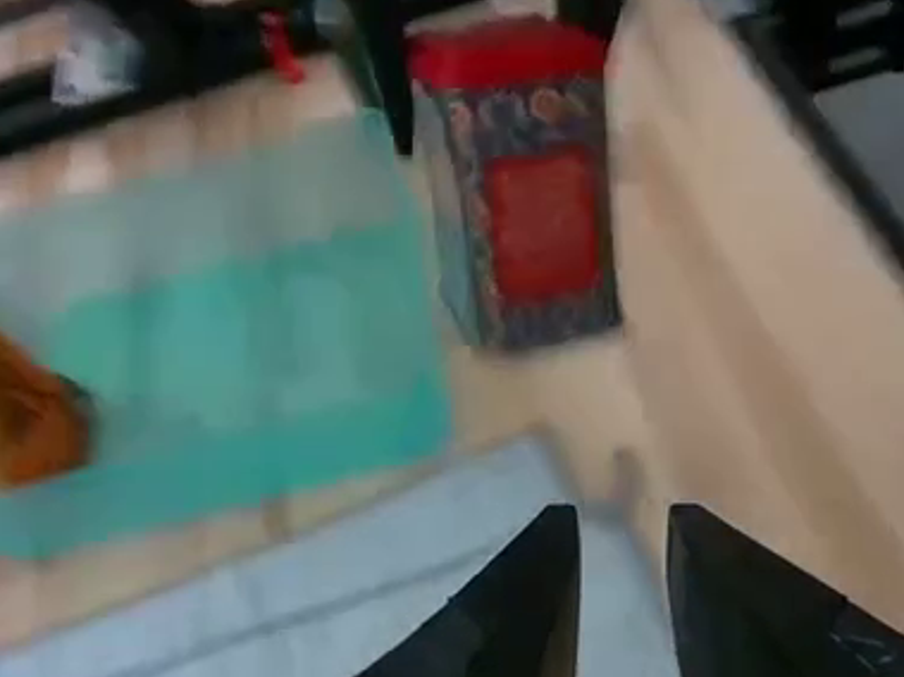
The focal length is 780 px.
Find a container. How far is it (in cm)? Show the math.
Position in the image: (525, 191)
Edge pixels: (428, 185), (607, 176)
Apparent size = sqrt((607 - 428)^2 + (185 - 176)^2) = 179 px
Real size ≈ 4.6 cm
Depth = focal length * real size / apparent size = 780 * 4.6 / 179 = 20.0 cm
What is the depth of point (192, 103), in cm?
55.0
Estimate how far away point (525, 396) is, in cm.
38.2
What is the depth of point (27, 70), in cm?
58.5
